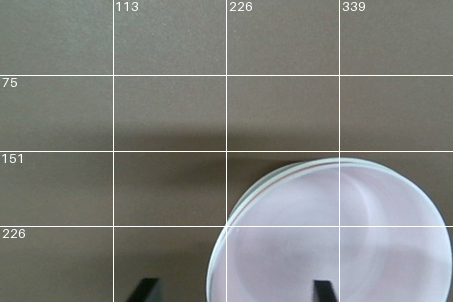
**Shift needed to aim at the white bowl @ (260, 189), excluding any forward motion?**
right 1.0 cm; up 3.9 cm

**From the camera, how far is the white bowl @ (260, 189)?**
19.5 cm

